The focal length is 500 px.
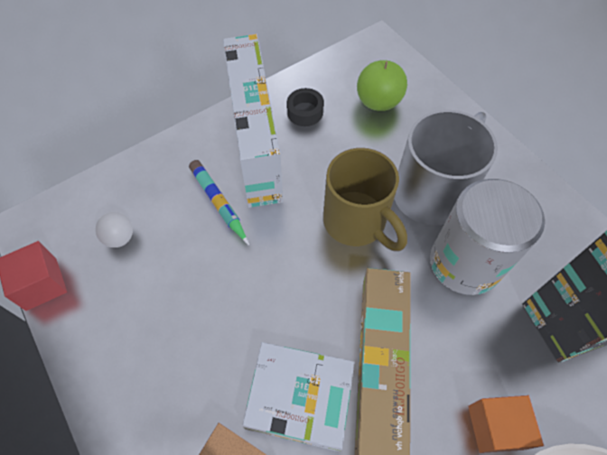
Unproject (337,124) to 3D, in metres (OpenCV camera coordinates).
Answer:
(0.042, -0.131, 0.635)

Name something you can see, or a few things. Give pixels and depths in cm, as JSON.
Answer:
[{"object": "box", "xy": [254, 121], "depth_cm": 51.5}, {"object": "mug", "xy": [444, 153], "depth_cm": 58.2}, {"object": "can", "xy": [486, 236], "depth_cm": 43.7}]

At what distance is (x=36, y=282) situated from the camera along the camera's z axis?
481 millimetres

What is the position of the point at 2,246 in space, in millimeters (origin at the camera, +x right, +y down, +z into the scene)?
(-346, 22, 549)

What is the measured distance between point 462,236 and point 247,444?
10.20 inches

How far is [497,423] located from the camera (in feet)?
1.415

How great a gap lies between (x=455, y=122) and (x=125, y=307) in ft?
1.309

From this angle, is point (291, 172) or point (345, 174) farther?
point (291, 172)

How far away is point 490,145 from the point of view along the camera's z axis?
0.515m

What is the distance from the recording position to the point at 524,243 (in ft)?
1.424

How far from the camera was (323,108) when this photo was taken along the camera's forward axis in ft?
2.084

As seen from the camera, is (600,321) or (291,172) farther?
(291,172)

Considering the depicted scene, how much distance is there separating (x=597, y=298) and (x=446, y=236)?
0.128 m

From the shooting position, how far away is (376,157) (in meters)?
0.516

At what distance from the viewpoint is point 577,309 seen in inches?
17.46

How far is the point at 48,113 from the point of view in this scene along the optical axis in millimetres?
1661

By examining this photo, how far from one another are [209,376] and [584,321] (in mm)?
338
